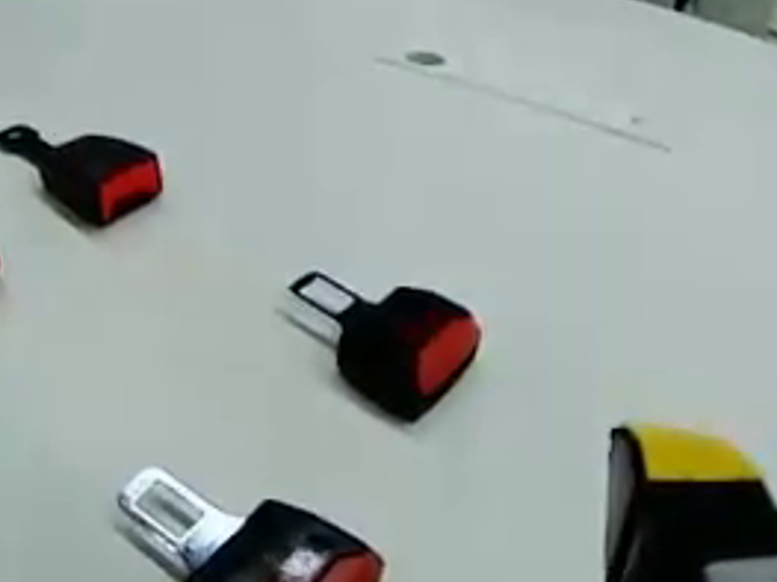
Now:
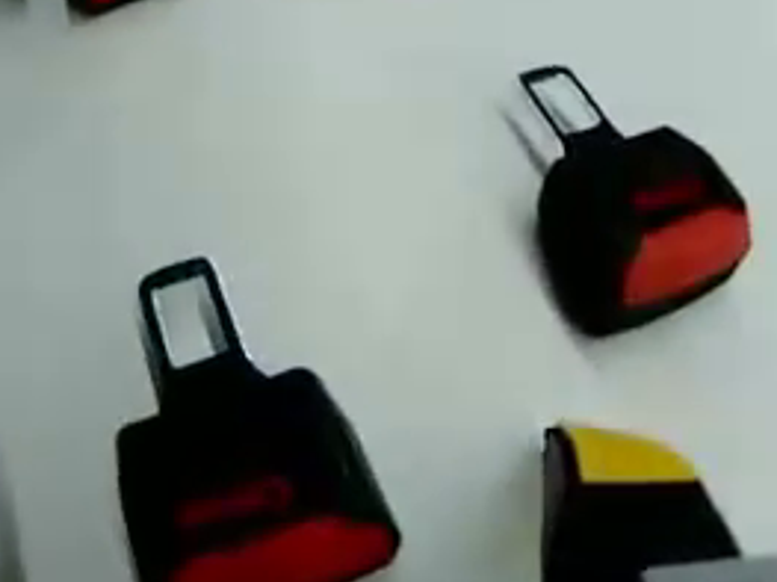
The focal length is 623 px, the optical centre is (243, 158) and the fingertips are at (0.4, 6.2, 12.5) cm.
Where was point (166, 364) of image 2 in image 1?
[170, 542]
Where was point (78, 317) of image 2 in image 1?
[71, 547]
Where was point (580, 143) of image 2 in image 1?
[348, 317]
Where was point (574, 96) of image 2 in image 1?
[331, 289]
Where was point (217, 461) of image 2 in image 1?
[257, 565]
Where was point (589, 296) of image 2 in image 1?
[399, 399]
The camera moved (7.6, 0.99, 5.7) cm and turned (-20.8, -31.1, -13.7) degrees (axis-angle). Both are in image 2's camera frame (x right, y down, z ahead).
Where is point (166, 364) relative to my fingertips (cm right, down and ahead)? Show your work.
Match in image 1: (170, 542)
Lens distortion: too large to triangulate
Depth by eye ≈ 13.9 cm
Right of the camera ≈ -1.8 cm
Down from the camera ≈ 4.8 cm
Offset = (right, down, depth) - fingertips = (-1.8, 4.8, 13.9) - (0.4, 6.2, 12.5) = (-2.2, -1.4, 1.4) cm
Between the fingers? maybe
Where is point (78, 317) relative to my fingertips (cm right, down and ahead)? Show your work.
Match in image 1: (71, 547)
Lens distortion: too large to triangulate
Depth by eye ≈ 16.6 cm
Right of the camera ≈ -4.6 cm
Down from the camera ≈ 4.5 cm
Offset = (right, down, depth) - fingertips = (-4.6, 4.5, 16.6) - (0.4, 6.2, 12.5) = (-5.0, -1.7, 4.1) cm
Between the fingers? no
